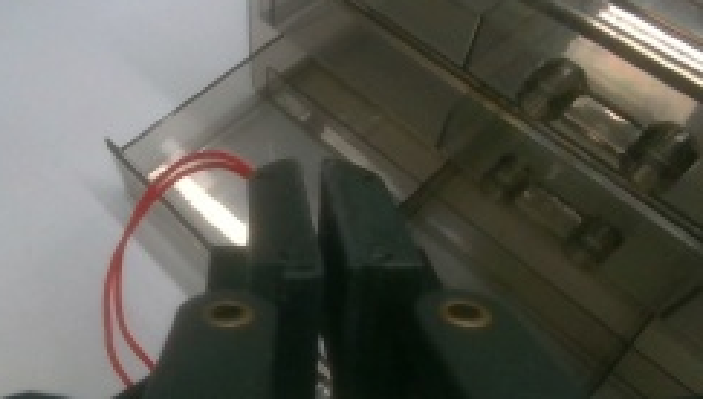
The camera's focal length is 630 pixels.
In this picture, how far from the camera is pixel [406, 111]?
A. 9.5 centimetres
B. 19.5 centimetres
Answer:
B
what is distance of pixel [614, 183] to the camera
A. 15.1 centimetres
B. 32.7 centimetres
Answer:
A
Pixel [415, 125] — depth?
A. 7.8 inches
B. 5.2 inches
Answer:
A
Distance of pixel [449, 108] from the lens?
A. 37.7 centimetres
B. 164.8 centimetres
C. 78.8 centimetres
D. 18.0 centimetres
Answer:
D
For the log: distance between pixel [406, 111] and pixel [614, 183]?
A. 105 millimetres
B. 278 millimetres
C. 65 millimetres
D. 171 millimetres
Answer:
C
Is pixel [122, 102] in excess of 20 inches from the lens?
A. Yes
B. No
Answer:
B
